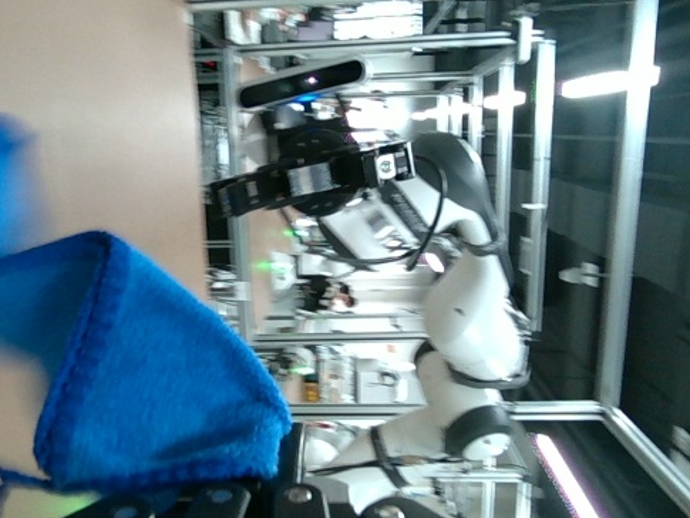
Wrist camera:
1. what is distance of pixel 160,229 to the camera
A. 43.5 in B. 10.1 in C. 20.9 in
A. 43.5 in
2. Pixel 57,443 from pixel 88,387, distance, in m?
0.017 m.
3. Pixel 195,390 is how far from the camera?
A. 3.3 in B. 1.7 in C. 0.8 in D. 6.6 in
D. 6.6 in
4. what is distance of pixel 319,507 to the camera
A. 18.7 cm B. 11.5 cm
B. 11.5 cm
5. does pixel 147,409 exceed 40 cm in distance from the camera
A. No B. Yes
A. No
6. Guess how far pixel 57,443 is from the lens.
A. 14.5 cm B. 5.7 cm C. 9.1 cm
A. 14.5 cm
